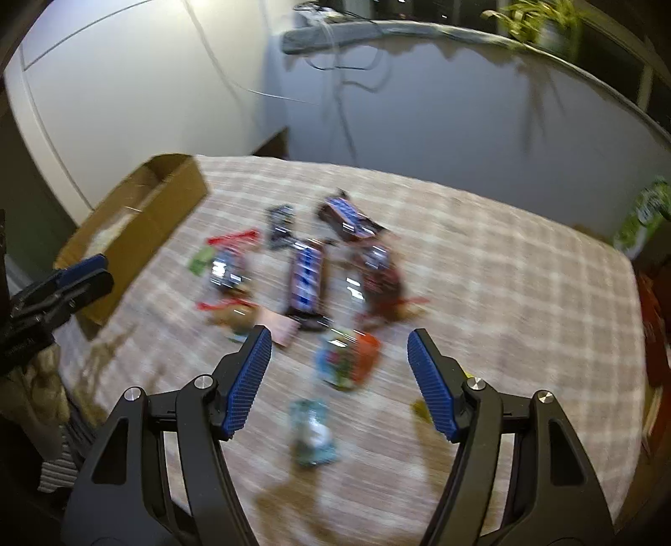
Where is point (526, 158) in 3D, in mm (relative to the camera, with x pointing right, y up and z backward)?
(483, 273, -483)

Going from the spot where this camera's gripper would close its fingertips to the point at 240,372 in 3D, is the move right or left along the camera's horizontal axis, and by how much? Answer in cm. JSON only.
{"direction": "left", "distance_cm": 3.4}

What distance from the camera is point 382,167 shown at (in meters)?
0.735

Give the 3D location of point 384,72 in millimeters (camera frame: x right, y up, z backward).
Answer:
(117, 478, -500)

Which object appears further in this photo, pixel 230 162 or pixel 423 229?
pixel 230 162

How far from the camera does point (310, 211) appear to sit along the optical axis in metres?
0.280

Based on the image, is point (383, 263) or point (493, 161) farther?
point (493, 161)

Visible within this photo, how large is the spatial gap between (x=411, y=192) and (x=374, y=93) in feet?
1.499

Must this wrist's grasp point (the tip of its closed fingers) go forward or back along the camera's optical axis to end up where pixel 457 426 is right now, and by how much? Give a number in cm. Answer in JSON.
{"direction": "back", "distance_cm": 7.0}

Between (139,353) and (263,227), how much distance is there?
192 mm

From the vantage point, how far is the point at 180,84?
1.213ft

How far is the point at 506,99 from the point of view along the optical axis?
40.6 cm

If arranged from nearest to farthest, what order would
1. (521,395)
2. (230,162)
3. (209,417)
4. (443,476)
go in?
(209,417) < (443,476) < (521,395) < (230,162)

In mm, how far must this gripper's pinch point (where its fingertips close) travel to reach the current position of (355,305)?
78

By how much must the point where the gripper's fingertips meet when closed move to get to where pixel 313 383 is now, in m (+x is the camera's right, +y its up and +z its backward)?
(-0.018, -0.048, -0.042)

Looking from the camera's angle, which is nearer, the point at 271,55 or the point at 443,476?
the point at 443,476

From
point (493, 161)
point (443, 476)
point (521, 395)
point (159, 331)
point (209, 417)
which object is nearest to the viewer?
point (209, 417)

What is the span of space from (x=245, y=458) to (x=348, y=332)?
4.83 inches

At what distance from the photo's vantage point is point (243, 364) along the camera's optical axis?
0.272 feet

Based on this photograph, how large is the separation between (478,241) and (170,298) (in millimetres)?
319

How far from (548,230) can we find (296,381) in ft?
1.001

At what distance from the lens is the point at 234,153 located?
0.601 meters

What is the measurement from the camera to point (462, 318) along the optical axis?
0.186 meters

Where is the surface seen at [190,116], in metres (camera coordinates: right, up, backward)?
(-0.324, 0.330, -0.434)

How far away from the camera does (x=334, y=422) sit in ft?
0.498

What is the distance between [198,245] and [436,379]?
0.921ft

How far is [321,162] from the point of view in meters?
0.822
